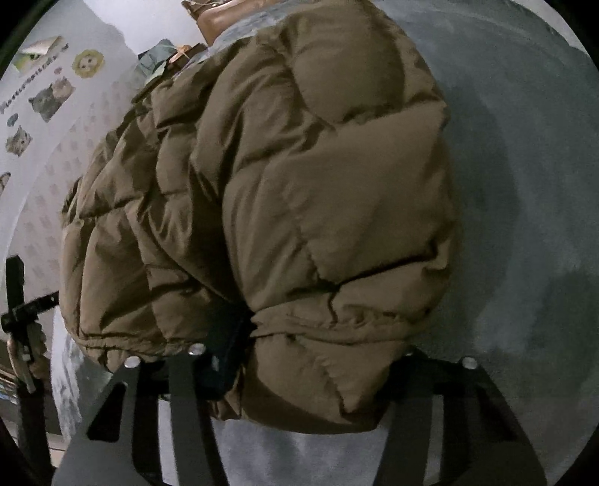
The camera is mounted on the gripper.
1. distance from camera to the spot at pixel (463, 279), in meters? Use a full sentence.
Looking through the camera, the spot at pixel (463, 279) is about 0.111 meters away.
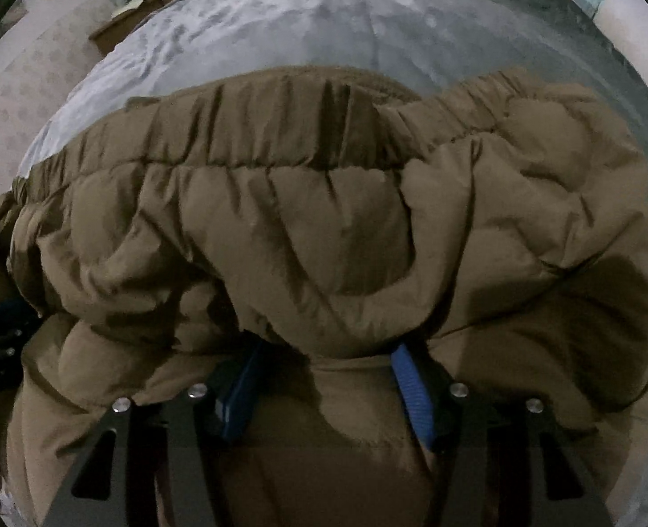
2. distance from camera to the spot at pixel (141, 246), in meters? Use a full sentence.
Looking through the camera, the spot at pixel (141, 246) is about 0.076 meters away.
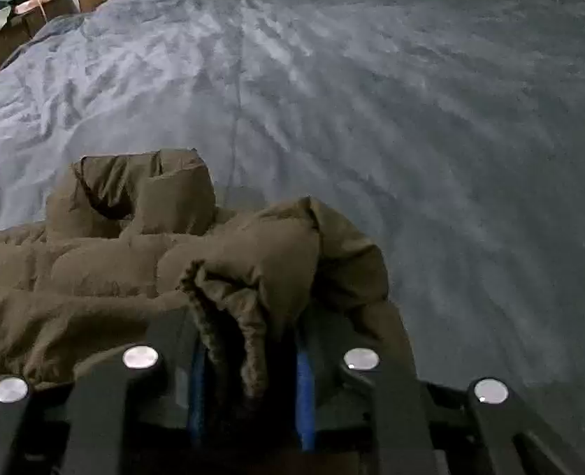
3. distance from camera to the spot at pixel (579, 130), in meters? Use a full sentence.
Looking through the camera, the spot at pixel (579, 130) is about 0.528 meters away.
